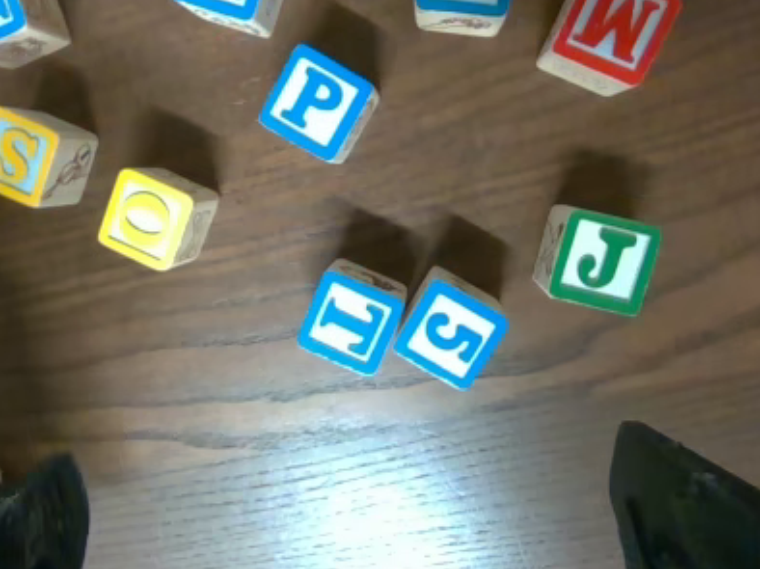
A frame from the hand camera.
### Suppose the frame gets spun around a half turn. Would the red-lettered wooden cube @ (x=620, y=12) then be to the right or left of the blue cube @ (x=321, y=101)?
left

### When the yellow-topped cube @ (x=162, y=207) is pulled away from the red-lettered wooden cube @ (x=620, y=12), which side of the yellow-topped cube @ (x=162, y=207) goes last, right or left?
right

### Rotate this image 180 degrees: would the yellow-topped cube @ (x=162, y=207) then appear lower than the blue cube @ (x=321, y=101)?
no

### Taking x to grow rightward, would the offset dx = x_centre - x_object for the yellow-topped cube @ (x=162, y=207) be positive or negative?
positive

